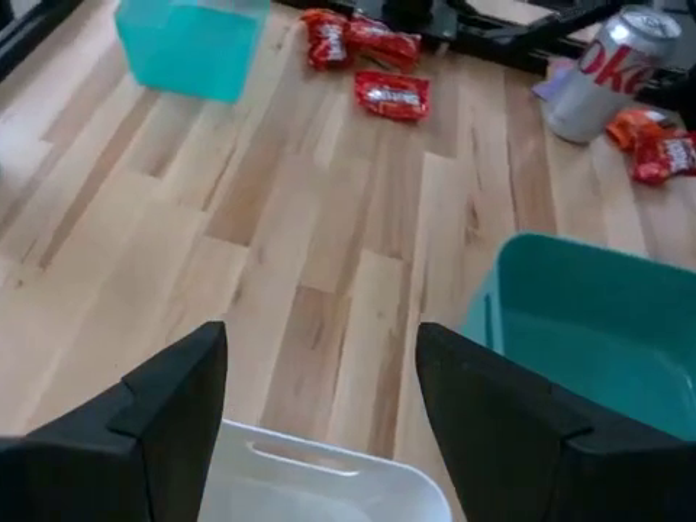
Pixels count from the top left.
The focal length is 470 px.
Input: If the image gets a direction arrow showing which way the red packet at pixel (392,94) must move to reach the gripper, does it point right or left?
Output: left
Input: Suppose you trimmed away the left half of the picture. Would most of the teal bin at pixel (199,70) remain?
Output: no
